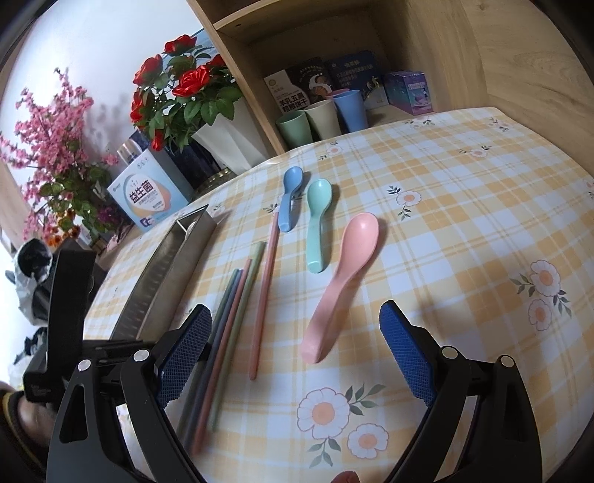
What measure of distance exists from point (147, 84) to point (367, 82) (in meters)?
0.610

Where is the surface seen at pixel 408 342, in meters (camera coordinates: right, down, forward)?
(0.048, 0.039, 0.081)

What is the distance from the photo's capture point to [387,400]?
117 millimetres

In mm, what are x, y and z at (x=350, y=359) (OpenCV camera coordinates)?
(42, 82, 150)

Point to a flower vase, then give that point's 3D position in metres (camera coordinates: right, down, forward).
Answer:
[227,138], at (-0.145, -0.239, 0.450)

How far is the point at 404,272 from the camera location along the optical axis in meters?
0.179

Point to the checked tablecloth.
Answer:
[464,230]

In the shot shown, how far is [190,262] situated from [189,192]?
0.452 metres

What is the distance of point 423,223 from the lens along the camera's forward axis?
204mm

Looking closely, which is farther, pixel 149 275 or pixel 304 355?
pixel 149 275

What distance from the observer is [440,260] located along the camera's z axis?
16.9 centimetres

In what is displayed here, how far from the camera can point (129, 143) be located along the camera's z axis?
2.004ft

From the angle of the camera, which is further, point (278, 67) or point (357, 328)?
point (278, 67)

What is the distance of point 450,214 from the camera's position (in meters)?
0.195

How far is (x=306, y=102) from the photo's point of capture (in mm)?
560

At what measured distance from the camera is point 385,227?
8.85 inches

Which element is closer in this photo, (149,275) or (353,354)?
(353,354)

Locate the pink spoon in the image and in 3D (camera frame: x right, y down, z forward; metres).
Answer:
(345,275), at (0.045, 0.024, 0.193)

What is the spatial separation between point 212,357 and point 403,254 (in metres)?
0.208

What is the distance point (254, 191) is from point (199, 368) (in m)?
0.333
